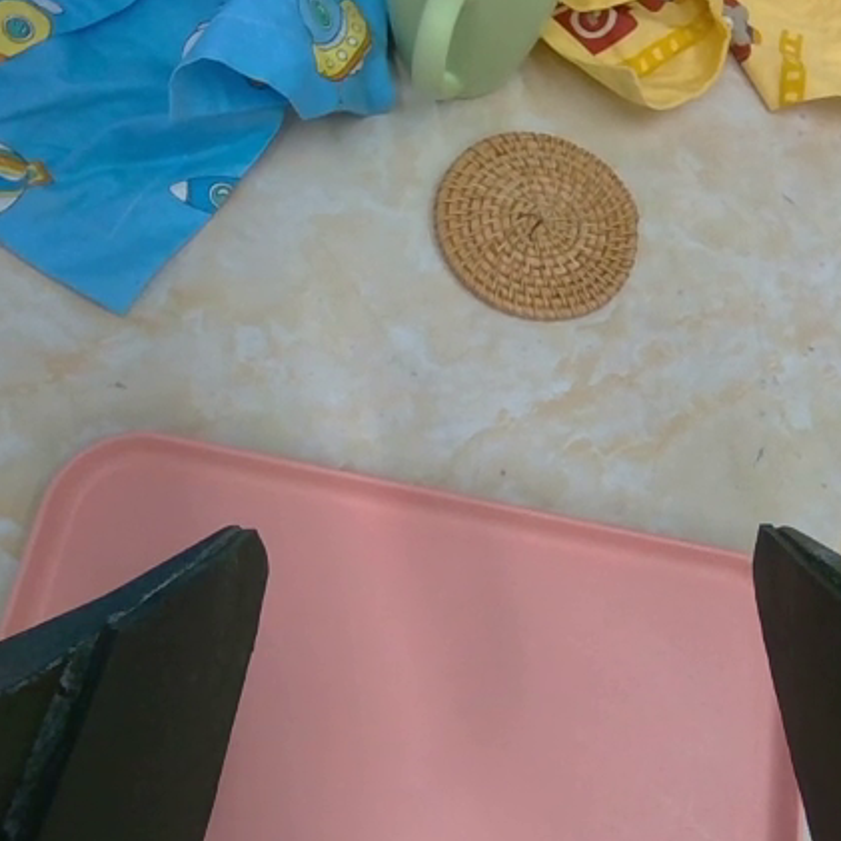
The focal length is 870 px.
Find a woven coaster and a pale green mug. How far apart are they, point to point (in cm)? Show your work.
Woven coaster: pixel (536, 212), depth ≈ 40.5 cm
Pale green mug: pixel (470, 2), depth ≈ 34.8 cm
Difference in the image plane ≈ 7.6 cm
Depth difference = 40.5 − 34.8 = 5.7 cm
Total distance = √(difference in the image plane² + depth difference²) = √(7.6² + 5.7²) = 9.5 cm
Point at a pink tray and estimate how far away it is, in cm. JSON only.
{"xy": [506, 758], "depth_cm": 33.0}
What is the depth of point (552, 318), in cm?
39.3
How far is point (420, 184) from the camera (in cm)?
40.2
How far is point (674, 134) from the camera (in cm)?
44.4
